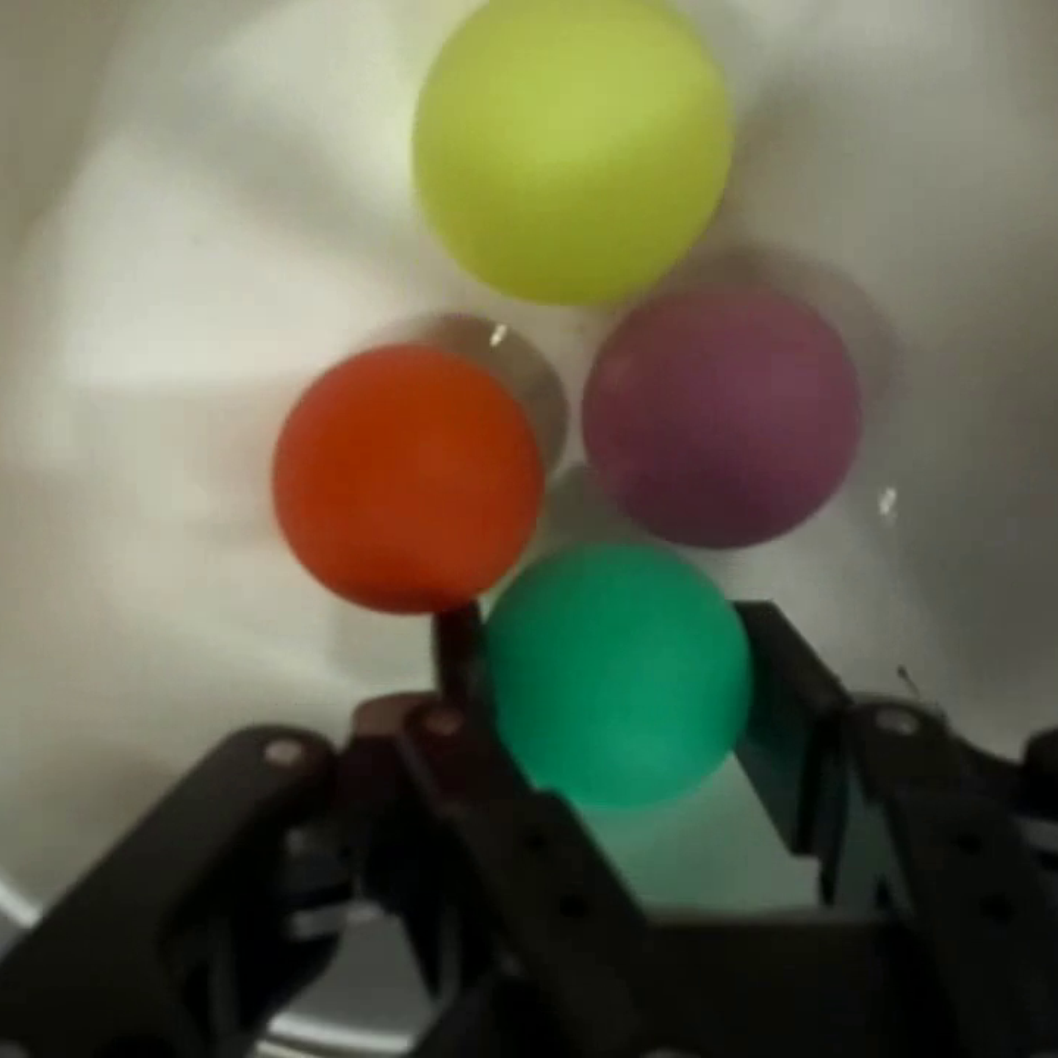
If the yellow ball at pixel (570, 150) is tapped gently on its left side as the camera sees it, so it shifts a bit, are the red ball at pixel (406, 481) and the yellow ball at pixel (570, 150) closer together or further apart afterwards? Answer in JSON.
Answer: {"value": "further apart"}
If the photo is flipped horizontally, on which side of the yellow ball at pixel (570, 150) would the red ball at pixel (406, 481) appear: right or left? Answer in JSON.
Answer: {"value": "right"}
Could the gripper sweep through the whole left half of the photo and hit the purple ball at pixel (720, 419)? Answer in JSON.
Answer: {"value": "no"}
